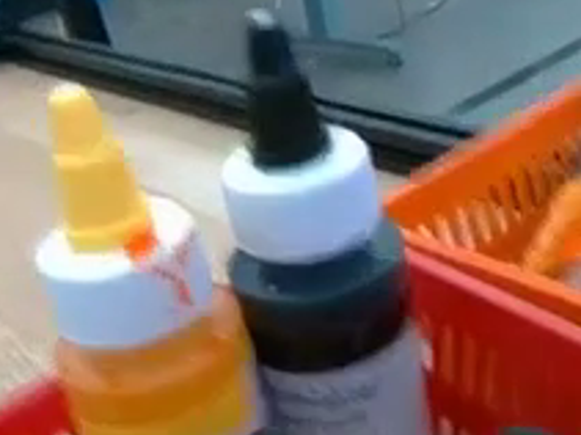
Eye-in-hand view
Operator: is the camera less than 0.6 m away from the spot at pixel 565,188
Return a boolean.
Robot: true
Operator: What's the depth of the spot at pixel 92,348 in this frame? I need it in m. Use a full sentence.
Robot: The spot at pixel 92,348 appears at a camera distance of 0.143 m.
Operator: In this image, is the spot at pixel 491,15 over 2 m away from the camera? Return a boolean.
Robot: true
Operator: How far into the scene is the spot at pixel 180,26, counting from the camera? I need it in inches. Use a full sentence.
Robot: Seen from the camera, the spot at pixel 180,26 lies at a depth of 153.9 in.
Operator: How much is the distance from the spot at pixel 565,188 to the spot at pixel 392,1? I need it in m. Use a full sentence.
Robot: As the crow flies, the spot at pixel 565,188 to the spot at pixel 392,1 is 3.523 m.
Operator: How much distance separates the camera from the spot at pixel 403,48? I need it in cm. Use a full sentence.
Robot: The spot at pixel 403,48 appears at a camera distance of 318.2 cm.
